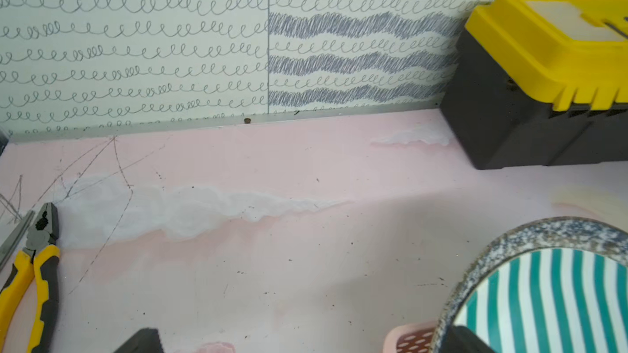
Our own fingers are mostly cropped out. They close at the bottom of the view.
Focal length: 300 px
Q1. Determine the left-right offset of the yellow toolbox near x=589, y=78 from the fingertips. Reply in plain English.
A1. Something like 0.297 meters right.

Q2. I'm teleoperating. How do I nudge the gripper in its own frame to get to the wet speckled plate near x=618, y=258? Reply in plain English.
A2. Shift 0.250 meters right, 0.073 meters down and 0.120 meters forward.

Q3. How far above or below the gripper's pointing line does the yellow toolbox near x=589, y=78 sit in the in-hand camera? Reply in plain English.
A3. 0.033 meters up relative to the gripper axis.

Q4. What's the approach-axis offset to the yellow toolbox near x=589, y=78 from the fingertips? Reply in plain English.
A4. About 0.255 meters, forward only.

